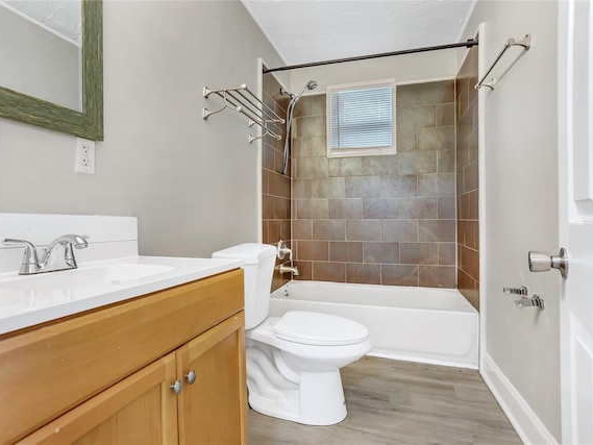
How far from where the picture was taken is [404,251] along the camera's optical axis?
3049 mm

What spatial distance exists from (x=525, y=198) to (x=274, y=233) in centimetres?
178

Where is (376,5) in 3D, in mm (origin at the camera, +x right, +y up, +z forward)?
(541, 1466, 2273)

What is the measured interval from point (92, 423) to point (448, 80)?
3311 mm

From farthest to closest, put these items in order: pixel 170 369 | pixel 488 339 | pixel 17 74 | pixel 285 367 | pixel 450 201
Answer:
pixel 450 201 → pixel 488 339 → pixel 285 367 → pixel 17 74 → pixel 170 369

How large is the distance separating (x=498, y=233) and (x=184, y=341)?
5.86 ft

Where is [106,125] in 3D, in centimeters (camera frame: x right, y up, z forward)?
(-69, 35, 119)

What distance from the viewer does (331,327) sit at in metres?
1.68

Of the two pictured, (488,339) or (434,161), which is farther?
(434,161)

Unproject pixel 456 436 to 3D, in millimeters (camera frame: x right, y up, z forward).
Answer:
(733, -978, 1549)

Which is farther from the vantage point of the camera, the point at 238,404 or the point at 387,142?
the point at 387,142

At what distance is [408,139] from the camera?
3.02m

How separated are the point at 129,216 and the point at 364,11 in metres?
2.11

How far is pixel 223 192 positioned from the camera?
2.00 meters

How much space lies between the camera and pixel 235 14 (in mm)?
2130

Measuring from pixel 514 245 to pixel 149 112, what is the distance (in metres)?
1.81

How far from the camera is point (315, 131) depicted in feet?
10.7

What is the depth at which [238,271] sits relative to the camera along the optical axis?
1119 mm

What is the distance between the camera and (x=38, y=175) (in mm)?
982

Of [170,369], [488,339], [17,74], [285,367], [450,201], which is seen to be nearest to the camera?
[170,369]

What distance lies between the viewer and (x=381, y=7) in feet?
7.55

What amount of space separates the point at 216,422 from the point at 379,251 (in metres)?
2.39

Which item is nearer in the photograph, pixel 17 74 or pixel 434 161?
pixel 17 74
